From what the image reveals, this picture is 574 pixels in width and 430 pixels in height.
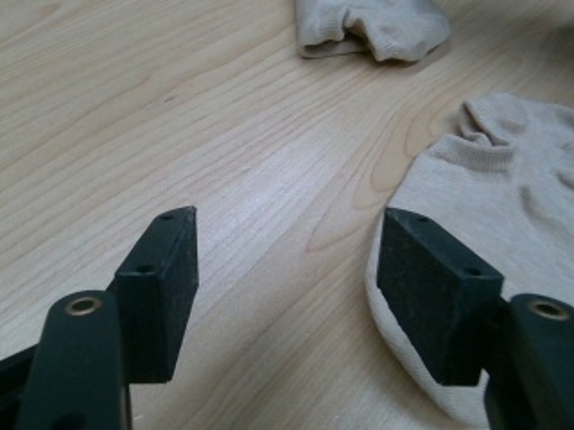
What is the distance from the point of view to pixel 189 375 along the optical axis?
0.414 ft

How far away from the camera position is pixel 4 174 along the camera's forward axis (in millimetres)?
158

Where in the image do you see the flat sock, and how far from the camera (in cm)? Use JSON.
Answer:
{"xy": [519, 199], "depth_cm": 18.2}

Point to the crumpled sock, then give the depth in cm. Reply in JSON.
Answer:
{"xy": [373, 24], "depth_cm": 23.0}

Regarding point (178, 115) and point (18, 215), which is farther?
point (178, 115)

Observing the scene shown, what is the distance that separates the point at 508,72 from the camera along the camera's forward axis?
0.813 ft

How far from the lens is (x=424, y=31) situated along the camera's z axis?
24.2cm

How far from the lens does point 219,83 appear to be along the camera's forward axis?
209 millimetres

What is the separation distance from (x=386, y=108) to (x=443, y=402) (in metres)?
0.148

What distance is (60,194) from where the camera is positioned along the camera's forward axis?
0.156 m

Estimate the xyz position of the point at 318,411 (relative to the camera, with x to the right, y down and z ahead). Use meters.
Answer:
(0.010, 0.063, 0.127)

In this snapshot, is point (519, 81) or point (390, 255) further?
point (519, 81)

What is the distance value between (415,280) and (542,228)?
0.396ft

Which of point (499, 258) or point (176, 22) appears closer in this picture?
point (499, 258)

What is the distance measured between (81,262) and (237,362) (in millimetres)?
70

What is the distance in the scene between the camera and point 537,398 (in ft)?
0.185

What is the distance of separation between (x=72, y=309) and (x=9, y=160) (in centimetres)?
13.9

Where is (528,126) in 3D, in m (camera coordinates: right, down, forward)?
(0.121, -0.045, 0.207)

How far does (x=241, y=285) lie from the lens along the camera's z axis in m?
0.146
